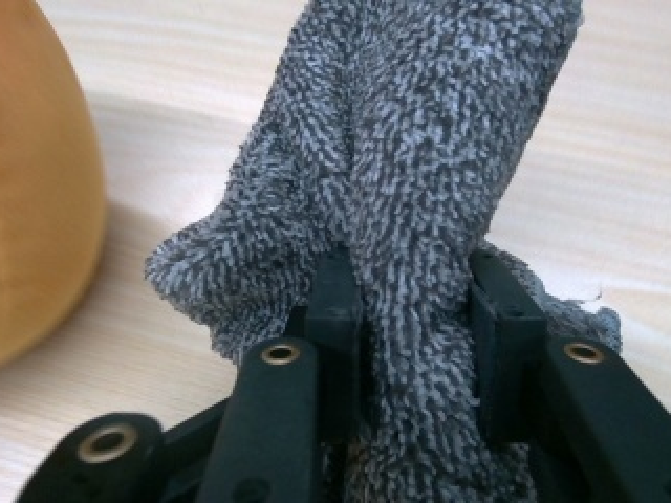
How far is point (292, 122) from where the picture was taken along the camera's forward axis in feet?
0.327

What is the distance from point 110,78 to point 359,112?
207mm

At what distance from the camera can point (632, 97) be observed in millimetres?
226

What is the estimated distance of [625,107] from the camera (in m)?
0.223

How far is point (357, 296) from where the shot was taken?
8.0cm

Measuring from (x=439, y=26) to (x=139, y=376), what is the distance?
0.155 meters

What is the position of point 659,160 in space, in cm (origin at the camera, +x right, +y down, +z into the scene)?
(15.5, -4.4, 20.7)

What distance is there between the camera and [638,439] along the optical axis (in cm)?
4.9

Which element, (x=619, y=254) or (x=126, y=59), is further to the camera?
(x=126, y=59)

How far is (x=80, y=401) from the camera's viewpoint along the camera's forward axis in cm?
17.0

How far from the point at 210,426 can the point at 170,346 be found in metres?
0.117

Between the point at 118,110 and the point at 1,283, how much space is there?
131mm

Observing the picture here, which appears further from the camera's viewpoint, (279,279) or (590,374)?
(279,279)

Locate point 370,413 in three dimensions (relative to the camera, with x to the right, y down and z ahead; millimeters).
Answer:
(6, 28, 78)

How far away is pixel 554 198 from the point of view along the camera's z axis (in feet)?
0.655

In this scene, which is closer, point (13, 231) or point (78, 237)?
point (13, 231)

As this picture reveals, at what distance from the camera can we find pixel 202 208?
8.11 inches

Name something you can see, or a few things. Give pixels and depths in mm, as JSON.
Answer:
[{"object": "cloth", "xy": [426, 135], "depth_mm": 82}]
